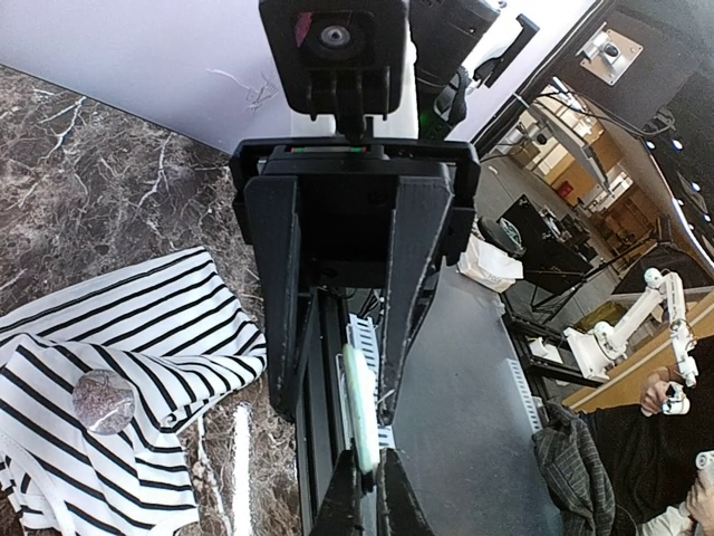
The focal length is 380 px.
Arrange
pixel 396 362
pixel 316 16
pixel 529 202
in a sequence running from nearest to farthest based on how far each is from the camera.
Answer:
pixel 316 16 < pixel 396 362 < pixel 529 202

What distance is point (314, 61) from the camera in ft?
0.321

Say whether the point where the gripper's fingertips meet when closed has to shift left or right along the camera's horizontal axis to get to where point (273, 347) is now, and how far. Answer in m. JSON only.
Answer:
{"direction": "left", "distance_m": 0.026}

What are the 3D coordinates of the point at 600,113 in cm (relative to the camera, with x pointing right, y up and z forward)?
(49.5, 30.3, 60.7)

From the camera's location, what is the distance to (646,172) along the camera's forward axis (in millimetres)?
3577

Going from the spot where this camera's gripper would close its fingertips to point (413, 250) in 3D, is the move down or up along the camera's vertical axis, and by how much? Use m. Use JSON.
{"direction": "up", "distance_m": 0.059}

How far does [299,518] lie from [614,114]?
816mm

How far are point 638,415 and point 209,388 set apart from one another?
987 millimetres

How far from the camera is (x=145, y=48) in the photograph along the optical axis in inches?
19.96

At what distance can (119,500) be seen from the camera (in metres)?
0.193

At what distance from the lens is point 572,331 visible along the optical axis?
91.9 centimetres

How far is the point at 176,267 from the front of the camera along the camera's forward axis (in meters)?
0.408

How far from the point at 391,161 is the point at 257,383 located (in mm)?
306

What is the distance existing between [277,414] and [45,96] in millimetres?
586

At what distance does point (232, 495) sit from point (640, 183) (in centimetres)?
516.2

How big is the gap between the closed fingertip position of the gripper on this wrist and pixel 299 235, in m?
0.082

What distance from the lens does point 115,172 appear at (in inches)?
17.10

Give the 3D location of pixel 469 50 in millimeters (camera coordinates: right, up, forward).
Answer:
(60, 109, 167)

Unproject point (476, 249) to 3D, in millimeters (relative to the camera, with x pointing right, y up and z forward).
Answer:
(276, 37, 811)

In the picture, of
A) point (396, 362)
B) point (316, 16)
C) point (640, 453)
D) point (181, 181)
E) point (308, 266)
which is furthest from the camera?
point (640, 453)

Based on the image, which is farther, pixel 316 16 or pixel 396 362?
pixel 396 362

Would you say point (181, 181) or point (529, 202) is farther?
point (529, 202)

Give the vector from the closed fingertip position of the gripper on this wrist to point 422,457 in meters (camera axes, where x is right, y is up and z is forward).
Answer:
(0.085, -0.181, 0.336)

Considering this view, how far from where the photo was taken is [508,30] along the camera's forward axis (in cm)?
33.5

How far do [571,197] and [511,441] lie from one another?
4.779 meters

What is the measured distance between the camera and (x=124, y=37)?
0.487 metres
